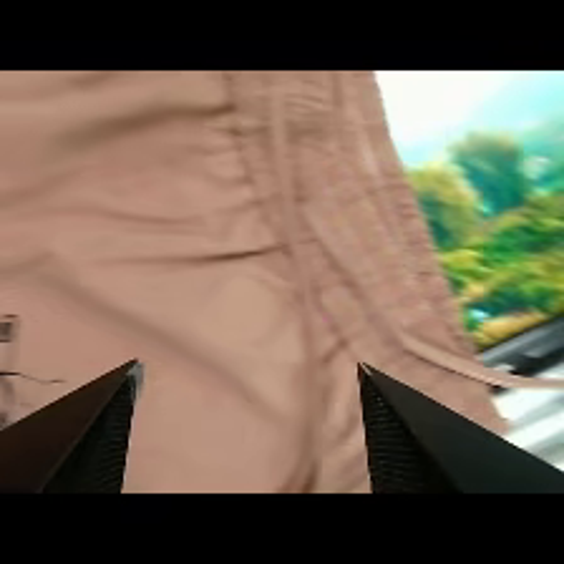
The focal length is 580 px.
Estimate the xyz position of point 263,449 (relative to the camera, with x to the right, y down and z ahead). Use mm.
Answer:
(11, 83, 350)

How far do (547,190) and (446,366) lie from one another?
0.373 ft

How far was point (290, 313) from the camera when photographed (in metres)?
0.340

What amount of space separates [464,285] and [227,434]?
6.48 inches

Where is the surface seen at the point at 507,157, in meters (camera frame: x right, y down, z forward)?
(0.148, -0.088, 0.326)

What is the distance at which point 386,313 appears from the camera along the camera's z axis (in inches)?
13.25

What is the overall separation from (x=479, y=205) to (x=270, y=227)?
0.119 m

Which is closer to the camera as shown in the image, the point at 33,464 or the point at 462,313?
the point at 33,464

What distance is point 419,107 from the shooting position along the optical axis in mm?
328

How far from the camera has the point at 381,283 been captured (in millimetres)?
336

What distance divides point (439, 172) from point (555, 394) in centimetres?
14.4

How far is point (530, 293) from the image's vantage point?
1.086 feet

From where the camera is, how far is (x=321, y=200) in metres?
0.334

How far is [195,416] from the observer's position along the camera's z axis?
351 millimetres

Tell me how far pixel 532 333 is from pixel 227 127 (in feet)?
0.695

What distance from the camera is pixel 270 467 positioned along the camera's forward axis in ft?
1.149

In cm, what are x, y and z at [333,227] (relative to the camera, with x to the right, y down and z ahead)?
(5.2, -5.0, 33.5)

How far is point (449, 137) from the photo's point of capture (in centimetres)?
32.7

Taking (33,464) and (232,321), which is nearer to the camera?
(33,464)

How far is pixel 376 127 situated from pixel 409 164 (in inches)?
1.13
